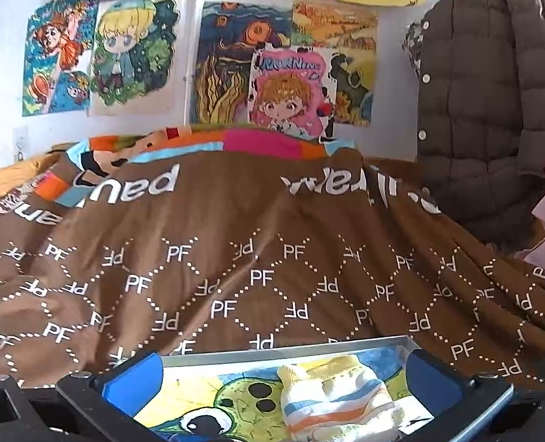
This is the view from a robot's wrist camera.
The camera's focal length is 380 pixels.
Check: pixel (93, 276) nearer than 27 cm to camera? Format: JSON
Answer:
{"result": false}
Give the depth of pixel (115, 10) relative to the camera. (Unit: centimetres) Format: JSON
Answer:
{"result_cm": 91.9}
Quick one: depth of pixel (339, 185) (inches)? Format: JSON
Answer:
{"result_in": 25.4}
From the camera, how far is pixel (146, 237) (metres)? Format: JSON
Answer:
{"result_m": 0.530}
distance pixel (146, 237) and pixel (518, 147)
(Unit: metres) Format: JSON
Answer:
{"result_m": 0.704}
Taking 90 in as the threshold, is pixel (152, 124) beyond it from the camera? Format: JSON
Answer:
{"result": false}
